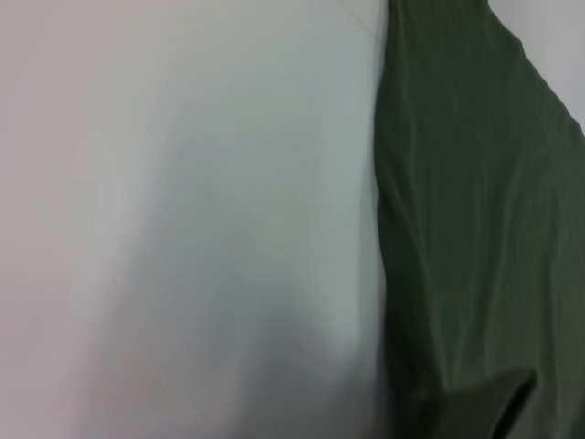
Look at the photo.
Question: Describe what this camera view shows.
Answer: A dark green, softly wrinkled surface fills the right side of the view, next to a plain pale grey-white surface on the left. A dark, blurry shape pokes in at the bottom right, and the whole picture is rather dim and out of focus.

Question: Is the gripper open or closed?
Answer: Can't tell from this view.

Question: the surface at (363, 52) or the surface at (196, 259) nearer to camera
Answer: surface at (196, 259)

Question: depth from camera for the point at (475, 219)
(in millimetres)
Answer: 410

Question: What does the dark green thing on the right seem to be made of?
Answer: Fabric, by the look of it.

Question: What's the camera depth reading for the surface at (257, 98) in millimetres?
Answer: 276

